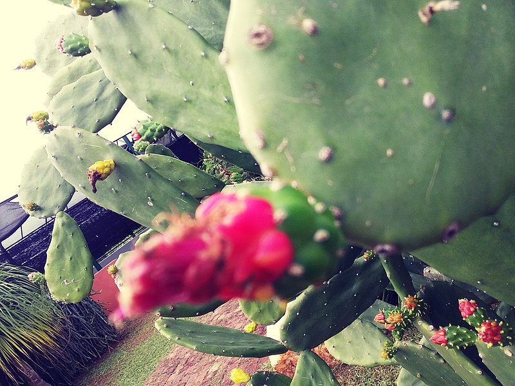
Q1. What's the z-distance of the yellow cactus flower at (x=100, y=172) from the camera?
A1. 123.1 centimetres

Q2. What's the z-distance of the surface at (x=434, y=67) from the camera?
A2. 80.1 centimetres

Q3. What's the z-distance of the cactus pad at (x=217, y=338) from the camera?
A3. 139.4 centimetres

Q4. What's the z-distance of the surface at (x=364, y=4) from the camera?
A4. 79.8 centimetres

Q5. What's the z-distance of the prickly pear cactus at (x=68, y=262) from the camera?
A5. 159.9 centimetres

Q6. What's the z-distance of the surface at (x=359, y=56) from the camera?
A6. 78.2 centimetres

